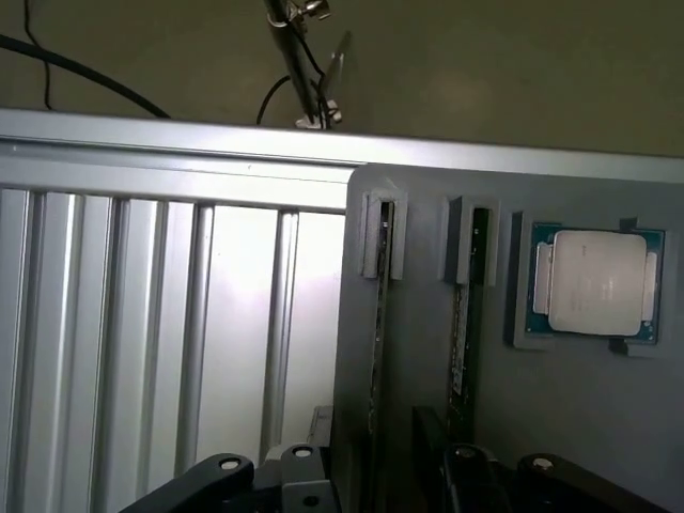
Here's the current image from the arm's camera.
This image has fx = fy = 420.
the grey tray located at x=422, y=354 z-depth (millimetres)	185
the surface at x=83, y=32 z-depth (millimetres)	1065
the surface at x=182, y=79 z-depth (millimetres)	1056
the surface at x=631, y=22 z-depth (millimetres)	1043
the surface at x=363, y=392 z-depth (millimetres)	185
